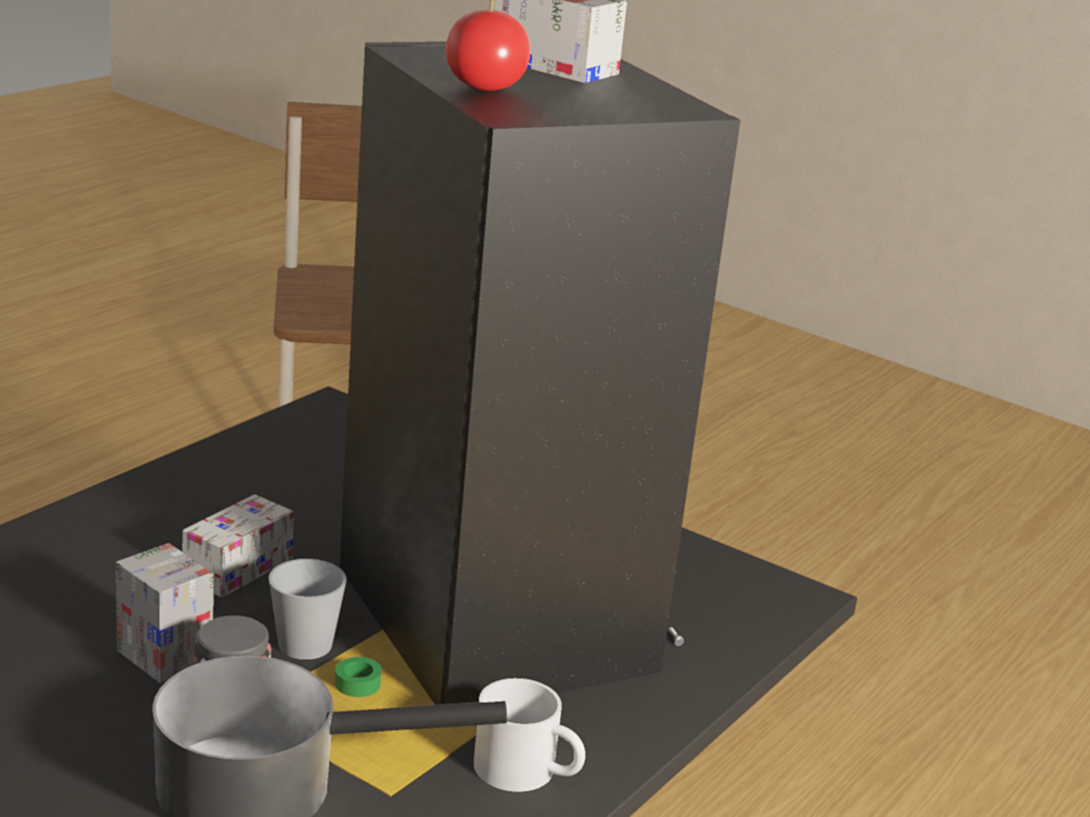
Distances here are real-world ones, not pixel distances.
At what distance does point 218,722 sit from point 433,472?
0.333 metres

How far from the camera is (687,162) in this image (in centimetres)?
162.4

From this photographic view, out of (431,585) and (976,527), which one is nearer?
(431,585)

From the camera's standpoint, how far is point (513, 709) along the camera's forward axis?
1731mm

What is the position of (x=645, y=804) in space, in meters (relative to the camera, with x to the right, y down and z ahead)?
(0.178, 0.703, 2.979)

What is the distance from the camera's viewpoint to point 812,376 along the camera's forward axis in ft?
15.905

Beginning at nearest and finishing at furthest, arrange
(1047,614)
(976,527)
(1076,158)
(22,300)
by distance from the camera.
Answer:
1. (1047,614)
2. (976,527)
3. (1076,158)
4. (22,300)

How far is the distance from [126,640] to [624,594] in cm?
54.0

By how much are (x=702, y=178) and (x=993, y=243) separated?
3267 millimetres

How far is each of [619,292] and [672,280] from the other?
0.195 feet

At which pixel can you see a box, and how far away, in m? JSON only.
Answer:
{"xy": [571, 35], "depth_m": 1.701}

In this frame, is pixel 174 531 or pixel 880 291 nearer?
pixel 174 531

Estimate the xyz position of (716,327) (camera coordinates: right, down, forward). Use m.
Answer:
(0.523, -0.248, 5.131)

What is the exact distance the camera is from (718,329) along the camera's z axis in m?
5.119

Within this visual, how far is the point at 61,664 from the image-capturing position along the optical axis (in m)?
1.805

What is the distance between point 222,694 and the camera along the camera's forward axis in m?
1.689

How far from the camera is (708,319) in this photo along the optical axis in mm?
1715

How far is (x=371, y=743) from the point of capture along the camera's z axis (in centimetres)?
172.4
